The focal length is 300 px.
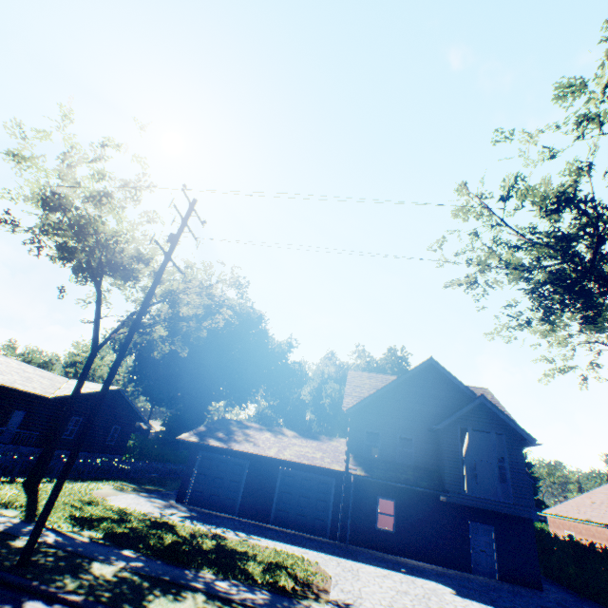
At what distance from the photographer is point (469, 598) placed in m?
11.7

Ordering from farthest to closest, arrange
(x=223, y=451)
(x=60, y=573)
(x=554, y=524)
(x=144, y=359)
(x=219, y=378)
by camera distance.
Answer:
(x=219, y=378)
(x=144, y=359)
(x=554, y=524)
(x=223, y=451)
(x=60, y=573)

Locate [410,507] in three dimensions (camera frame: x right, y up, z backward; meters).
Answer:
(6.05, -11.54, -17.22)

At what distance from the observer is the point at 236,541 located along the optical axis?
12633 mm

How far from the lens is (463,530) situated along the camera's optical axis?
54.0 feet

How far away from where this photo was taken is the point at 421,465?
18141 mm

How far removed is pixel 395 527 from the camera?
1686 centimetres

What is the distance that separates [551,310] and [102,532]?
23.1m

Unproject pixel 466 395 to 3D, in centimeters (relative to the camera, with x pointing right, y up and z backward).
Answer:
(1057, -595, -1972)

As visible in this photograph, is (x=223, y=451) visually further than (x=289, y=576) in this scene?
Yes

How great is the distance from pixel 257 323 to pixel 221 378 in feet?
34.1

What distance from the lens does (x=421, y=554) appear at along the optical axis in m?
16.2

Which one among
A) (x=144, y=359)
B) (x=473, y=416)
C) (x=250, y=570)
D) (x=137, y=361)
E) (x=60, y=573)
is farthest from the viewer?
(x=137, y=361)

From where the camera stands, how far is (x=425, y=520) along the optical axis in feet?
55.4

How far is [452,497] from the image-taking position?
16.3 metres

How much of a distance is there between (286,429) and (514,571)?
15502 millimetres

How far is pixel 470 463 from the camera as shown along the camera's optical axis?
1694 centimetres

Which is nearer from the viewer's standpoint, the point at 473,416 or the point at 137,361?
the point at 473,416

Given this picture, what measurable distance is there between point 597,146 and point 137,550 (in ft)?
72.6

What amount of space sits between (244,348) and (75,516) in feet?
129

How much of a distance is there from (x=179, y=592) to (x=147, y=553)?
9.94 ft

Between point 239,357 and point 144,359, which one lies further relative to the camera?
point 239,357

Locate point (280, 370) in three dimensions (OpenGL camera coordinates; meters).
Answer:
(-4.06, -11.52, -53.03)
